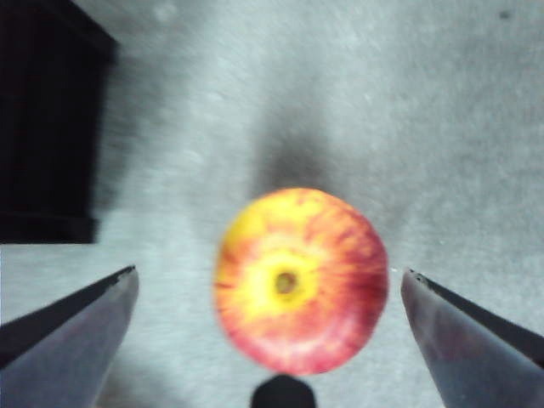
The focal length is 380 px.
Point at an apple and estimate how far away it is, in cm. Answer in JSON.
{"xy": [299, 281], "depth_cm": 13.9}
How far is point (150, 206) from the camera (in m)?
0.216
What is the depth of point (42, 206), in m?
0.181
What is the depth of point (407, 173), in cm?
19.8
